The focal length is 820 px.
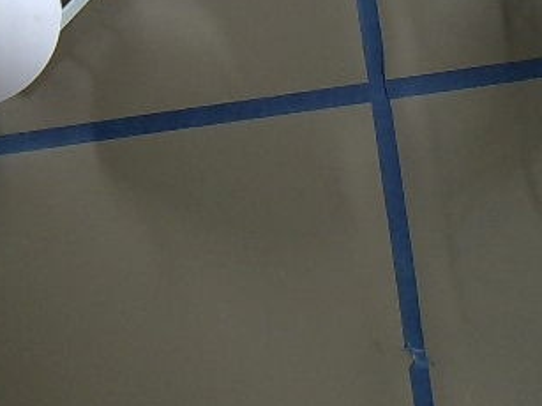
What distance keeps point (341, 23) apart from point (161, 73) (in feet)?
0.31

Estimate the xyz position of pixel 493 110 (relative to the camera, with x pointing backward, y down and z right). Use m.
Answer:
(-0.396, -0.046, 0.110)

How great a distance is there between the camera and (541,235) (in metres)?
0.40

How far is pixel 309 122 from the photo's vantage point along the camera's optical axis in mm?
409

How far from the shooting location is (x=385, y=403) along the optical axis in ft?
1.37

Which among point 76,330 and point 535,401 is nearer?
point 535,401

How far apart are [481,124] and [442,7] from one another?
2.39 inches

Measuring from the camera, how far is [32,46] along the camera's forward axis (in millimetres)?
325

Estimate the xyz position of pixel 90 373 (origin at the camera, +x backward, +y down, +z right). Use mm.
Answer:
(-437, 86, -90)

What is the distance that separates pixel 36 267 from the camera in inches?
17.14

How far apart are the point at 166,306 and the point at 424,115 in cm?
16.2

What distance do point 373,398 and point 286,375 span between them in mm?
45

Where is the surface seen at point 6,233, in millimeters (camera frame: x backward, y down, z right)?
(-436, 15, -132)

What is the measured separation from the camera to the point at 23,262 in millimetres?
436

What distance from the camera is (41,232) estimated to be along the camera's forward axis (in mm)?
433

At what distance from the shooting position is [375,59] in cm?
40.2

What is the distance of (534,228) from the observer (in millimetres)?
398

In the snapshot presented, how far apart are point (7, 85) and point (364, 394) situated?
22.3 cm

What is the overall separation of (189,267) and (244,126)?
77 mm

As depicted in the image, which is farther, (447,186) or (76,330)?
(76,330)
